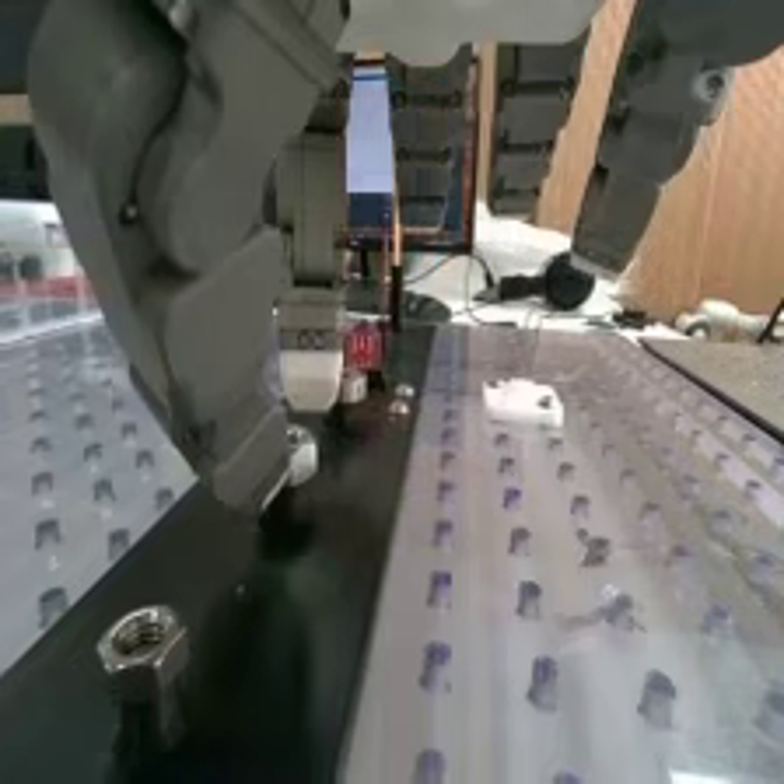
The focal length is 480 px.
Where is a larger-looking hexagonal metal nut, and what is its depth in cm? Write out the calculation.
Location: (148, 649)
Edge pixels: (131, 613), (163, 694)
Size in pixels = √((163 − 131)² + (694 − 613)²) = 87 px
Real size ≈ 1.4 cm
Distance from the camera = focal length × real size / size in pixels = 480 × 1.4 / 87 = 7.7 cm
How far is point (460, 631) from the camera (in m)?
0.117
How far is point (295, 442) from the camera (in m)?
0.147
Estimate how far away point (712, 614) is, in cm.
12.5
